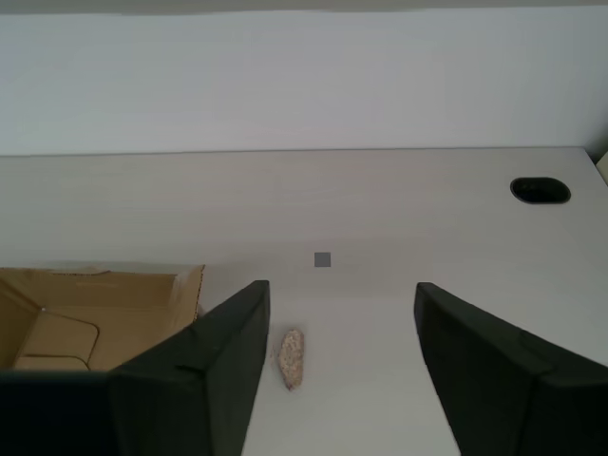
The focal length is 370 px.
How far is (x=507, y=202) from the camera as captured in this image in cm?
61.8

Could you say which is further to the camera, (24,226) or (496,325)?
(24,226)

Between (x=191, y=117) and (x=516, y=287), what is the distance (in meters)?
0.57

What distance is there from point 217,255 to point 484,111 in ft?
1.66

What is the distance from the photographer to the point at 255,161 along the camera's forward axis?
67.6 centimetres

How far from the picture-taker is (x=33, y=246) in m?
0.58

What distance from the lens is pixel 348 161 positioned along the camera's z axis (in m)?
0.67

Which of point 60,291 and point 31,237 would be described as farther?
point 31,237

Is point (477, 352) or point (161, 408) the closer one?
point (161, 408)

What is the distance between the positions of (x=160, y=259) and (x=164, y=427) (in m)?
0.56

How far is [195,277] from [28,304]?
11.38 inches

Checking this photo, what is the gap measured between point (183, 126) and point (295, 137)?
19.4 centimetres

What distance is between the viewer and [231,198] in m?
0.63

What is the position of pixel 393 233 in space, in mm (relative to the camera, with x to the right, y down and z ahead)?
(129, 2, 586)

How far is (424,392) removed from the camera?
0.46 meters

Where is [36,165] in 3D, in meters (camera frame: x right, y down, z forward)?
(-0.510, -0.123, 0.679)

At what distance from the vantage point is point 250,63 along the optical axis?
1.774 feet

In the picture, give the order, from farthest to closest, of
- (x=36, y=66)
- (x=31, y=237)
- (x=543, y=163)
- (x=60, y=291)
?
(x=543, y=163), (x=31, y=237), (x=36, y=66), (x=60, y=291)

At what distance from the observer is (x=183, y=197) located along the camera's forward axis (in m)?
0.63

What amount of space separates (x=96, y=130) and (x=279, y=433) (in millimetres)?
569

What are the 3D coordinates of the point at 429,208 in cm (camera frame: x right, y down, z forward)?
(19.5, -3.9, 61.3)

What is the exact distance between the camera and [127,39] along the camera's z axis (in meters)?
0.50

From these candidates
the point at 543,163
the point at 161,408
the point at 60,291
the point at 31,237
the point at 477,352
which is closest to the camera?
the point at 161,408
